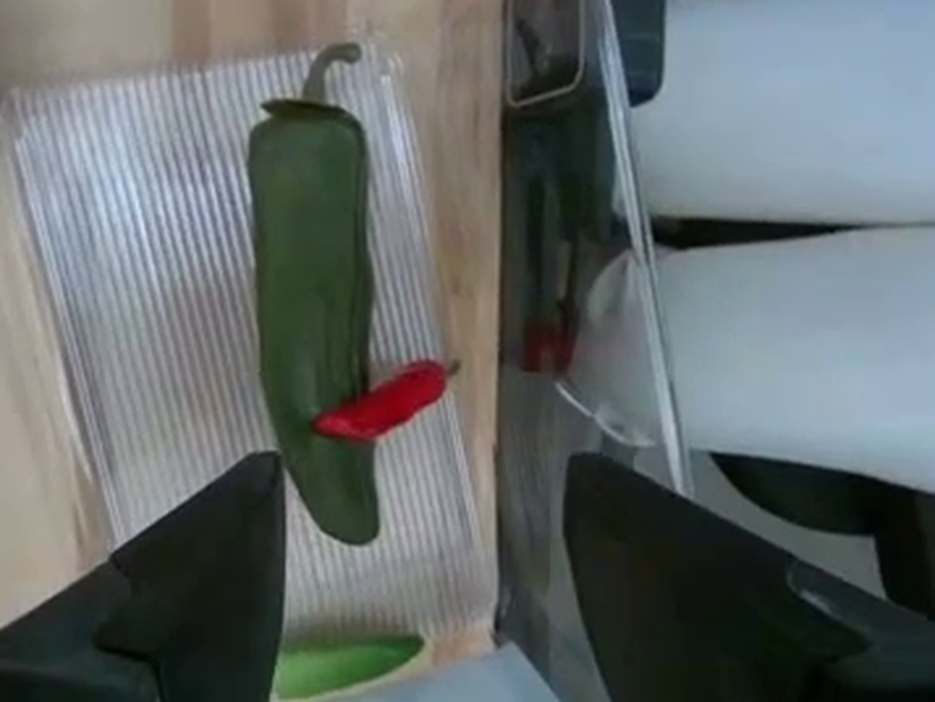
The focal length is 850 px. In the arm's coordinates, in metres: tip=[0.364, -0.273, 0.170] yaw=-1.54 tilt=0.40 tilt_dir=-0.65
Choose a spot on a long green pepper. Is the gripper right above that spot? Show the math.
Long green pepper: pixel (307, 318)
Spot straight below the gripper: (258, 398)
Gap right in the picture ~ 0.013 m
Gap up in the picture ~ 0.024 m
Picture right, in the arm's axes = (cos(yaw), sin(yaw)) = (cos(-1.54), sin(-1.54)) = (0.031, -1.000)
Picture up, in the arm's axes = (-sin(yaw), cos(yaw)) = (1.000, 0.031)
Move = gap right * picture right + gap up * picture up = 0.013 * (0.031, -1.000) + 0.024 * (1.000, 0.031) = (0.024, -0.012) m
Goal = tip + move = (0.364, -0.273) + (0.024, -0.012) = (0.388, -0.285) m
Length of the move = sqrt(0.024**2 + (-0.012)**2) = 0.027 m
Lined up (within 0.02 m)? 0.027 >= 0.02, so no
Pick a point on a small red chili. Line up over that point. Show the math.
Small red chili: pixel (381, 402)
Spot straight below the gripper: (258, 398)
Gap right in the picture ~ 0.035 m
Gap up in the picture ~ -0.001 m
Picture right, in the arm's axes = (cos(yaw), sin(yaw)) = (cos(-1.54), sin(-1.54)) = (0.031, -1.000)
Picture up, in the arm's axes = (-sin(yaw), cos(yaw)) = (1.000, 0.031)
Move = gap right * picture right + gap up * picture up = 0.035 * (0.031, -1.000) + (-0.001) * (1.000, 0.031) = (0.000, -0.035) m
Goal = tip + move = (0.364, -0.273) + (0.000, -0.035) = (0.364, -0.308) m
Length of the move = sqrt(0.000**2 + (-0.035)**2) = 0.035 m
Lined up before moving (within 0.02 m)? 0.035 >= 0.02, so no
